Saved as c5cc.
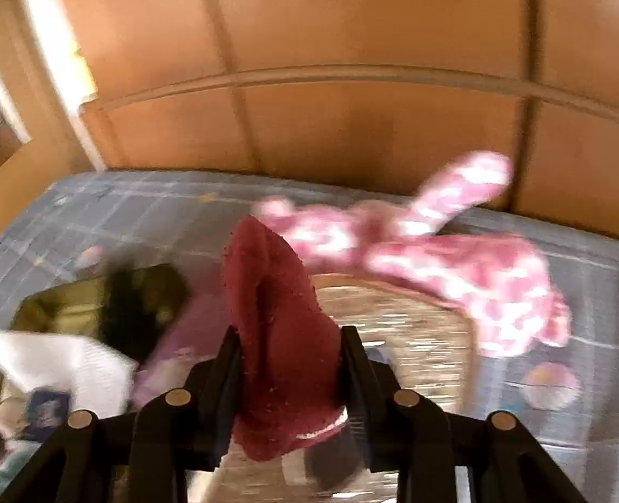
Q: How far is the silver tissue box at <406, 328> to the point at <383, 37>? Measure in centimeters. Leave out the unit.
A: 30.9
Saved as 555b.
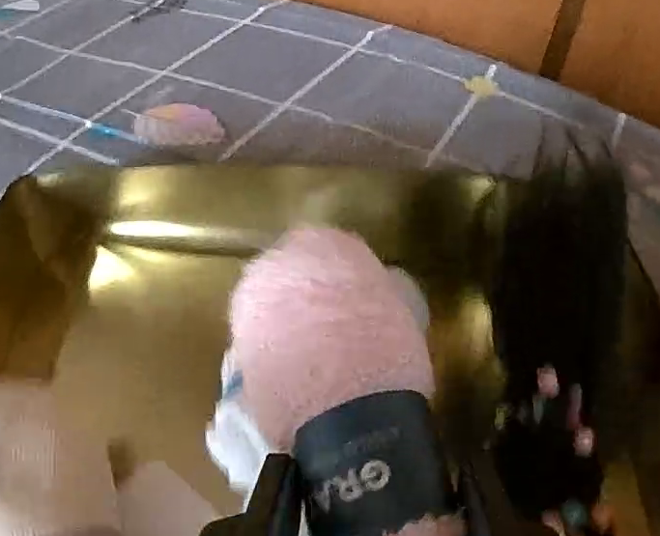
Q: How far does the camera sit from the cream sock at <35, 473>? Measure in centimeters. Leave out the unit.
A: 16.1
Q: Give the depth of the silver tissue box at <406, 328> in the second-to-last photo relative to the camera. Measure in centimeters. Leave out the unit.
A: 17.2
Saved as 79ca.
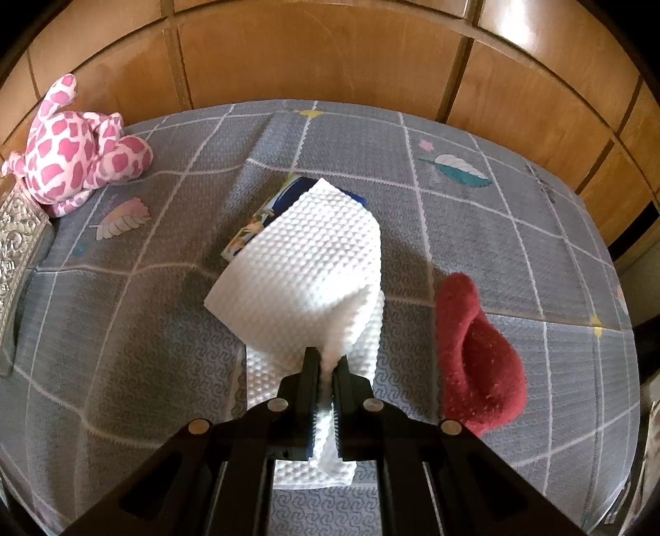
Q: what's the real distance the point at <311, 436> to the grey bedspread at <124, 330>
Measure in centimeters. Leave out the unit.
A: 13.5
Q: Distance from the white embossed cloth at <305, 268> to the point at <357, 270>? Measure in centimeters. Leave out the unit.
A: 2.5
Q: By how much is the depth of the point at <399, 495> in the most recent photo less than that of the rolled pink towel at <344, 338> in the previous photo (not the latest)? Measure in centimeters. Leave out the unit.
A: 8.3
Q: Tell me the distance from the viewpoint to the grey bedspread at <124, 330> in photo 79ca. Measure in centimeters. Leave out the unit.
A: 12.2
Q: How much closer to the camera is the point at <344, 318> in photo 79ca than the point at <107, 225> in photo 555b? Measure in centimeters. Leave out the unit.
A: 16.1
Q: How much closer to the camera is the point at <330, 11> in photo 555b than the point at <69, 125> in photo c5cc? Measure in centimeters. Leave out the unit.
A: 101.1
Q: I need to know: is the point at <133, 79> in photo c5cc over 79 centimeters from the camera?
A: nope
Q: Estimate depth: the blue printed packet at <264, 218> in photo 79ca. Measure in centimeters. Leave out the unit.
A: 14.3
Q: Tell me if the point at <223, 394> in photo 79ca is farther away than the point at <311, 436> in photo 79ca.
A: yep
